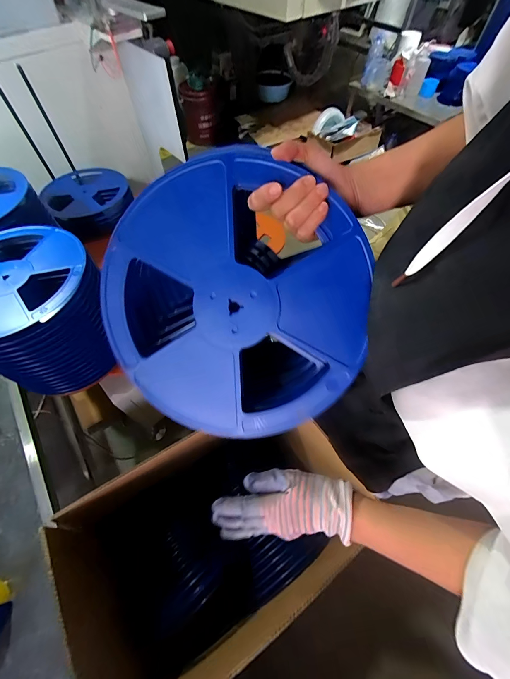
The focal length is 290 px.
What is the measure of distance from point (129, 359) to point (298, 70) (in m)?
2.771

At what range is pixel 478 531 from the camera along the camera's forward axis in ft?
0.933

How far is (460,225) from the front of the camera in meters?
0.194

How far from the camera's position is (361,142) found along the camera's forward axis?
198.9 cm

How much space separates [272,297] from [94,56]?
52.04 inches

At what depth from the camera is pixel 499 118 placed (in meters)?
0.209

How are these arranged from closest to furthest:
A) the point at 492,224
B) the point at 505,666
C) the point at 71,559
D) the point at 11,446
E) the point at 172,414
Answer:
the point at 492,224
the point at 505,666
the point at 172,414
the point at 71,559
the point at 11,446

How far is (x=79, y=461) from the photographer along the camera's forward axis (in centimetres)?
109.0

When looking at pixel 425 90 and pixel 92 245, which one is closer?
pixel 92 245

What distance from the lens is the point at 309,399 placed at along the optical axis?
1.152ft

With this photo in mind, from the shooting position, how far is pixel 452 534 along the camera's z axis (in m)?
0.283

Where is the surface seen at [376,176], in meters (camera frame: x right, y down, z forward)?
(0.138, -0.185, 0.327)

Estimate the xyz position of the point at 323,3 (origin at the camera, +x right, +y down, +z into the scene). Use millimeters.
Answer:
(396, -1942, 1662)

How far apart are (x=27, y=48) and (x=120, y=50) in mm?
328

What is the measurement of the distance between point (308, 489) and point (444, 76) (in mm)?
2640

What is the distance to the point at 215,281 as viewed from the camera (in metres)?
0.338

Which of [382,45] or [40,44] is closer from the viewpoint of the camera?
[40,44]

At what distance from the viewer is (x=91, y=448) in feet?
3.725

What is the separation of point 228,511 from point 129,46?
1363 mm

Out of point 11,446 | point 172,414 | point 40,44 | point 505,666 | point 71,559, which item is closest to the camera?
point 505,666

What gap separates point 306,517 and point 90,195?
4.229 ft

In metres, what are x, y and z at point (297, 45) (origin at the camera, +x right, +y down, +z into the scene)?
(0.300, -2.097, 2.053)

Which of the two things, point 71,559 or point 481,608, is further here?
point 71,559
